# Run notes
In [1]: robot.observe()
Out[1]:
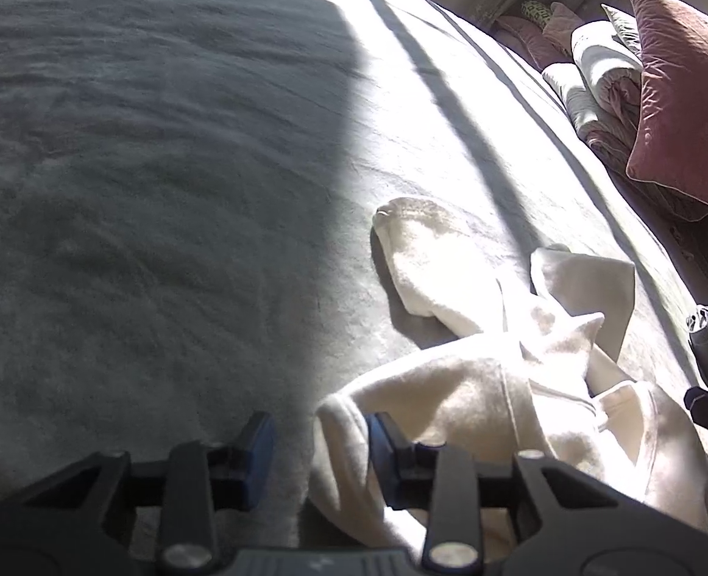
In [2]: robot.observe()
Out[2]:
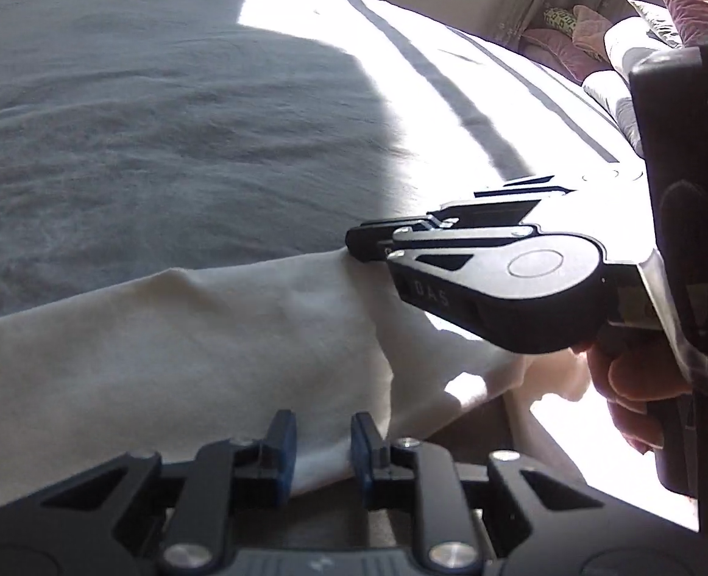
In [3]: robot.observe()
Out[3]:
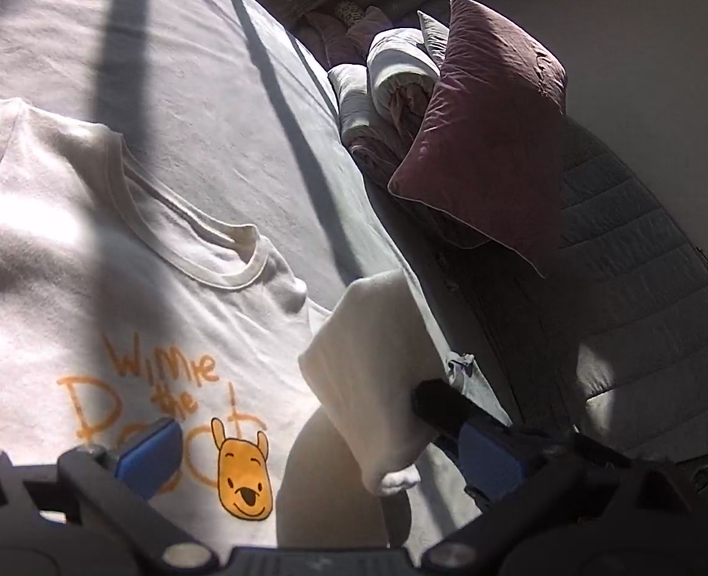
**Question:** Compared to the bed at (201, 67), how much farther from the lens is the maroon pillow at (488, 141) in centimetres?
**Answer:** 35.5 cm.

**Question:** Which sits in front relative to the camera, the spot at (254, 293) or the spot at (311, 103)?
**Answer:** The spot at (254, 293).

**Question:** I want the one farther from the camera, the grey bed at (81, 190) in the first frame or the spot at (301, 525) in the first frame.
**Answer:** The grey bed at (81, 190) in the first frame.

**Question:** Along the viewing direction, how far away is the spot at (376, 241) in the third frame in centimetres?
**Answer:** 72.5 cm.

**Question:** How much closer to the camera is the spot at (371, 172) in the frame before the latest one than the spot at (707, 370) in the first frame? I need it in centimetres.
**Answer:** 22.3 cm.

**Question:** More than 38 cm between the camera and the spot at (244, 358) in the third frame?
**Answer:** No.

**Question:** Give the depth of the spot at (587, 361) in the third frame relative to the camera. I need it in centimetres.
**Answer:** 92.2 cm.

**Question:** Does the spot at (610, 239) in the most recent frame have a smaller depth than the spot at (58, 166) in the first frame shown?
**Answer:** No.

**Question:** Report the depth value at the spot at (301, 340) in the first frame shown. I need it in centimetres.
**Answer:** 18.9 cm.

